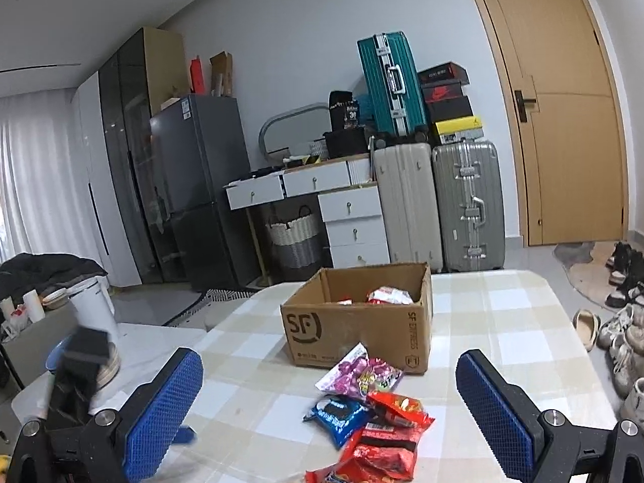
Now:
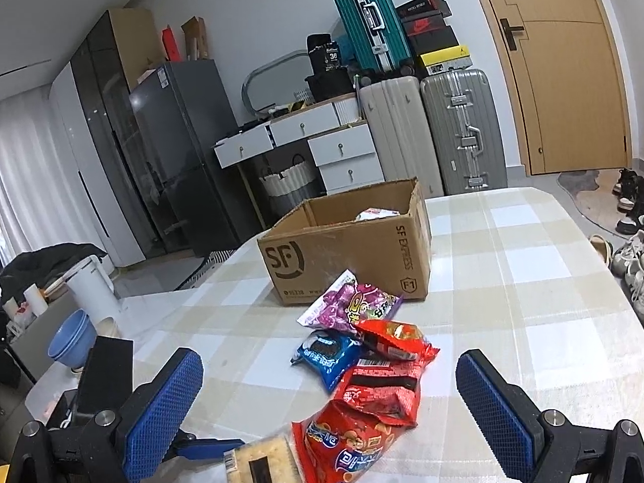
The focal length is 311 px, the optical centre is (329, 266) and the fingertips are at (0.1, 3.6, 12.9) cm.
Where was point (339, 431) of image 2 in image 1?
[355, 481]
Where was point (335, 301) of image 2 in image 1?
[350, 372]
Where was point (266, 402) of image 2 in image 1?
[279, 451]
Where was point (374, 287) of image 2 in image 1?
[383, 361]
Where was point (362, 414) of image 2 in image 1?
[374, 469]
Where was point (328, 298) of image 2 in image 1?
[342, 367]
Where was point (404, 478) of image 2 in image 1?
out of view
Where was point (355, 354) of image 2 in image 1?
[363, 418]
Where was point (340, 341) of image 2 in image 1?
[350, 405]
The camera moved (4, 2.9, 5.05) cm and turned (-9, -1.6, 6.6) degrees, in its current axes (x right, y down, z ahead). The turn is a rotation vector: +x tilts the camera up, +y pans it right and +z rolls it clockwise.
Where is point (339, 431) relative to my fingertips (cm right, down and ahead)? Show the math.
Match in image 1: (355, 481)
Lens distortion: too large to triangulate
Estimated depth ≈ 19.2 cm
Right of the camera ≈ 0.7 cm
Down from the camera ≈ 11.4 cm
Offset = (right, down, depth) − fingertips = (0.7, 11.4, 19.2) − (0.1, 3.6, 12.9) = (0.6, 7.8, 6.3) cm
Between the fingers? no
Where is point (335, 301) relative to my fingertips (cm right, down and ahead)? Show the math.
Match in image 1: (350, 372)
Lens distortion: small
Without the rotation = (350, 372) rotated by (9, 1.6, -6.6) degrees = (367, 317)
Disparity in x = 367 − 335 = 32 px
Pixels from centre = 367 − 329 = 38 px
Depth = (focal length × move right − pixels from centre × move ahead) ÷ disparity = (311 × 4 − 38 × 5.05) ÷ 32 = (1244 − 191.9) ÷ 32 = 1052.1 ÷ 32 = 32.9 cm
Right of the camera = (x − centre x) × depth ÷ focal length = (335 − 329) × 32.9 ÷ 311 = 0.6 cm
Down from the camera = (y − centre y) × depth ÷ focal length = (301 − 266) × 32.9 ÷ 311 = 3.7 cm
Offset = (right, down, depth) − fingertips = (0.6, 3.7, 32.9) − (0.1, 3.6, 12.9) = (0.5, 0.1, 20.0) cm
Between the fingers? no
